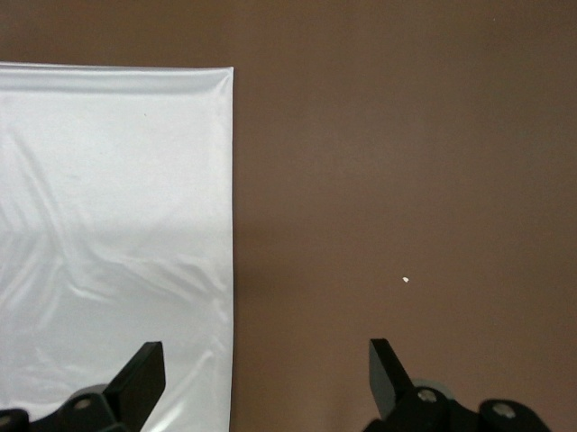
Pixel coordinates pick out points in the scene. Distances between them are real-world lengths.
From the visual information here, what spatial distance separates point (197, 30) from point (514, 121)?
551 millimetres

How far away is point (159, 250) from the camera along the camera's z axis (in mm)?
611

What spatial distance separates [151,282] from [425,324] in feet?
1.618

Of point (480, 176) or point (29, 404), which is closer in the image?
point (480, 176)

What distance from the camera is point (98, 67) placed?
57.9 centimetres

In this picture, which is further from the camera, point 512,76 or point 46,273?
point 46,273

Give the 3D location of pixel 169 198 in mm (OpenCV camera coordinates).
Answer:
(-210, -33, 602)

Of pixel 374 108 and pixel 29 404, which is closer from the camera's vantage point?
pixel 374 108

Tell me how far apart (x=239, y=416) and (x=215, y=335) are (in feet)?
0.534

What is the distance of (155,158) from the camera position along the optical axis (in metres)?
0.595

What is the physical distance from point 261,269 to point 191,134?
0.856ft

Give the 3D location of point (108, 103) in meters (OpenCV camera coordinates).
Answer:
(-0.308, -0.194, 0.585)

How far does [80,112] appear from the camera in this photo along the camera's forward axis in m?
0.587

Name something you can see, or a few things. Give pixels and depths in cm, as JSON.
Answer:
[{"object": "cloth", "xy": [109, 179], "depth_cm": 59.9}]

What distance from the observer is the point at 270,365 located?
631 millimetres

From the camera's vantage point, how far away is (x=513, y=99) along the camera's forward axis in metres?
0.579

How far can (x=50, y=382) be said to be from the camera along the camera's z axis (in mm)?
634

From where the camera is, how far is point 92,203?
0.603m
